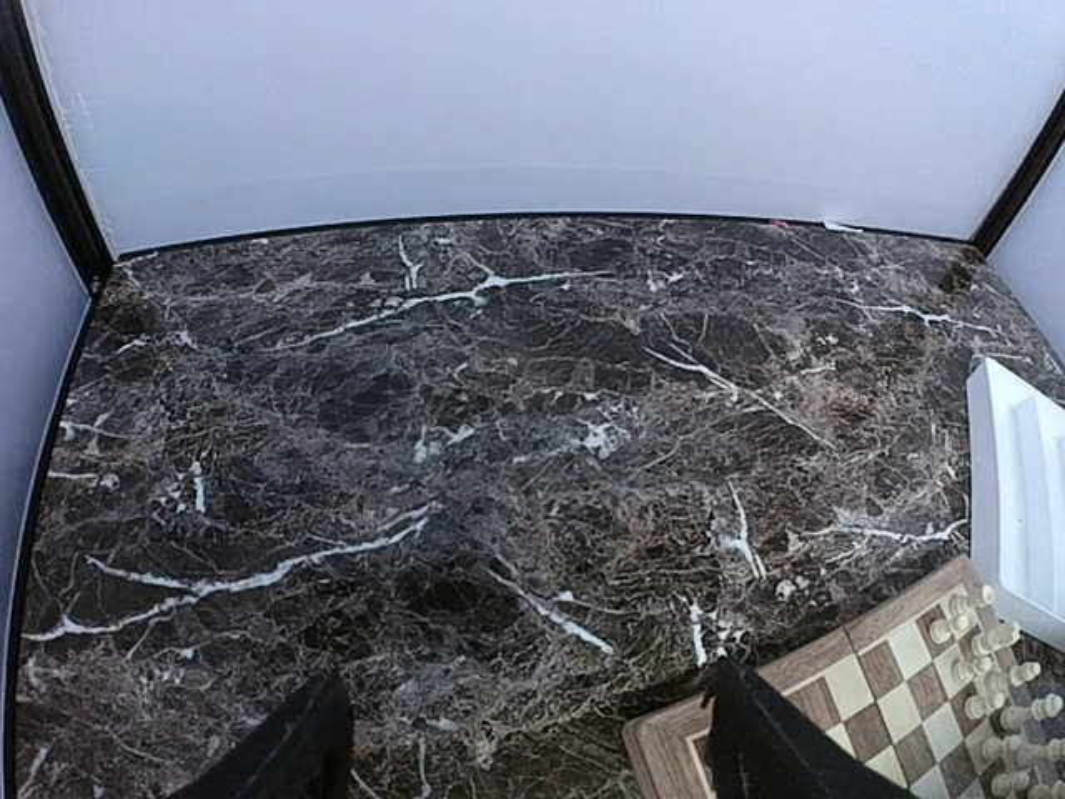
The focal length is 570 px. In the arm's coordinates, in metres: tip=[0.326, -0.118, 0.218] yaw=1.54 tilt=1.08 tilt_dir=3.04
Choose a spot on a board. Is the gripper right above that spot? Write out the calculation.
Board: pixel (874, 683)
Where the gripper would land: (475, 752)
Gap right in the picture ≈ 0.231 m
Gap up in the picture ≈ 0.015 m
Picture right, in the arm's axes = (cos(yaw), sin(yaw)) = (cos(1.54), sin(1.54)) = (0.031, 1.000)
Picture up, in the arm's axes = (-sin(yaw), cos(yaw)) = (-1.000, 0.031)
Move = gap right × picture right + gap up × picture up = 0.231 × (0.031, 1.000) + 0.015 × (-1.000, 0.031) = (-0.008, 0.231) m
New position = tip + move = (0.326, -0.118) + (-0.008, 0.231) = (0.318, 0.113) m
Length of the move = √((-0.008)² + 0.231²) = 0.231 m
Lined up (within 0.02 m)? 0.231 ≥ 0.02, so no
